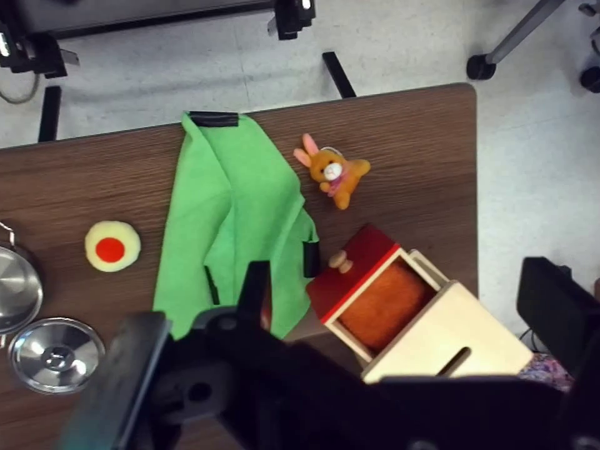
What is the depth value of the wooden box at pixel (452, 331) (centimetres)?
Somewhere near 47.9 centimetres.
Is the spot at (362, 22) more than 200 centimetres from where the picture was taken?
No.
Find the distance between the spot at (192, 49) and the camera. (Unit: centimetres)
Close to 107.4 centimetres.
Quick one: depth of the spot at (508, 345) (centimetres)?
It's 49.3 centimetres away.
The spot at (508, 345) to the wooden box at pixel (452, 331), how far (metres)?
Estimated: 0.072 metres.
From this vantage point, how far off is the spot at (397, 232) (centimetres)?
55.8 centimetres from the camera.
